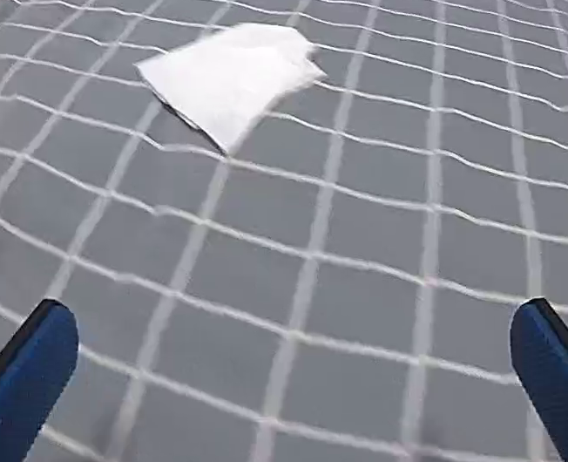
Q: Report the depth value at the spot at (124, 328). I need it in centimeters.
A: 20.2 centimeters.
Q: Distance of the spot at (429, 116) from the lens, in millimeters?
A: 292 millimeters.
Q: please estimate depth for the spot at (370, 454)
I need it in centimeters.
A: 17.7 centimeters.
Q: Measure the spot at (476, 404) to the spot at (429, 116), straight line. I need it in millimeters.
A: 167 millimeters.
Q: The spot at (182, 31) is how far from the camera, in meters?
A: 0.338 meters.
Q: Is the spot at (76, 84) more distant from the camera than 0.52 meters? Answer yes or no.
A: No.
